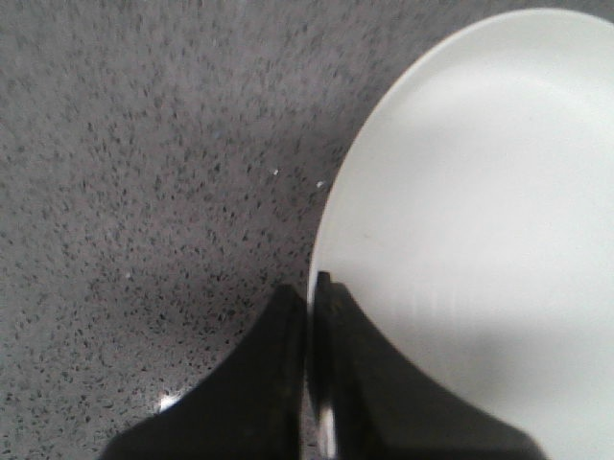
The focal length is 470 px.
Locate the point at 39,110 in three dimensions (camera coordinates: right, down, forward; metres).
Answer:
(-0.135, -0.050, 0.240)

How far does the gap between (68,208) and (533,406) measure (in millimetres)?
221

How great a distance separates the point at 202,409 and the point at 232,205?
169 millimetres

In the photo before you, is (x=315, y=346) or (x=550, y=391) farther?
(x=550, y=391)

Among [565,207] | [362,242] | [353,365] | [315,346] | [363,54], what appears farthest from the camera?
[363,54]

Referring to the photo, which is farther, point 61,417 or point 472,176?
point 61,417

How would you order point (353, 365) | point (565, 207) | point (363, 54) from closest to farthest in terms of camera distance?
point (353, 365), point (565, 207), point (363, 54)

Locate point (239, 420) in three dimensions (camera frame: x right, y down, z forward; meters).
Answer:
(-0.009, 0.028, 0.062)

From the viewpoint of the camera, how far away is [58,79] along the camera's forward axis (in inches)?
9.55

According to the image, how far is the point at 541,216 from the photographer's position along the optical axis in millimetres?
181

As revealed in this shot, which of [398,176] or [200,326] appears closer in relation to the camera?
[398,176]

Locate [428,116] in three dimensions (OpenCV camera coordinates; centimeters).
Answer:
(4.3, -3.3, 16.7)

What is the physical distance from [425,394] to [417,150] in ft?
0.361

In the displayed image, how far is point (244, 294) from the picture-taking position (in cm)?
22.3

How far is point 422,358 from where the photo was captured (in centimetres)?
16.8

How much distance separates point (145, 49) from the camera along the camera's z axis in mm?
245

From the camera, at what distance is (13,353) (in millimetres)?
218

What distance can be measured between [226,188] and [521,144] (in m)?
0.132

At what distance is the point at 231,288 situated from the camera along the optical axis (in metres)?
0.223

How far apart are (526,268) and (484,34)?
0.087 metres

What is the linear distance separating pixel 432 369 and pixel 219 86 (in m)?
0.166

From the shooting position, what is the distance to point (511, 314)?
17.8cm

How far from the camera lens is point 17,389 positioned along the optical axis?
0.705ft
